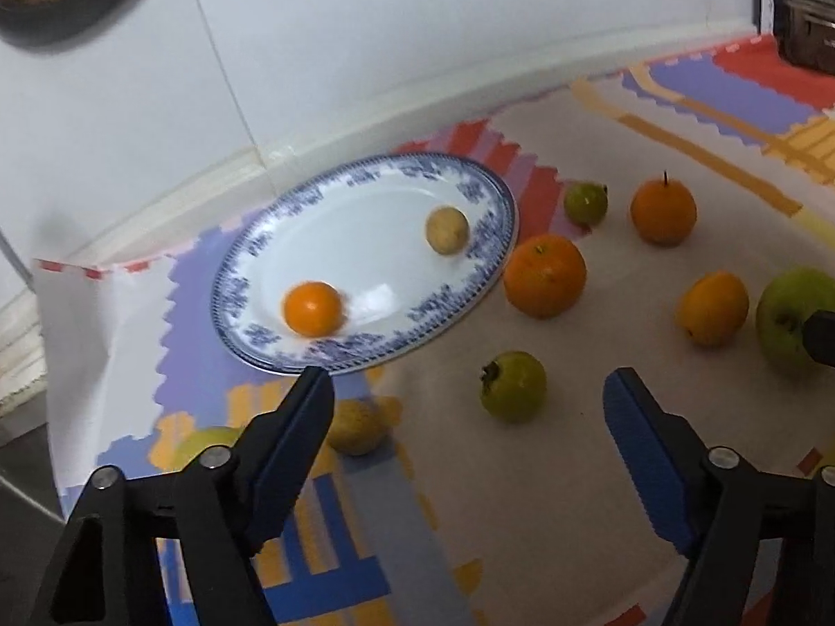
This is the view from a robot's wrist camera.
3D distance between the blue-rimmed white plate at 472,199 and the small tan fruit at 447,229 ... 4.7 centimetres.
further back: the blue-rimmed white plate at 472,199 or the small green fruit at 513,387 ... The blue-rimmed white plate.
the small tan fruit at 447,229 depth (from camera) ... 24.7 centimetres.
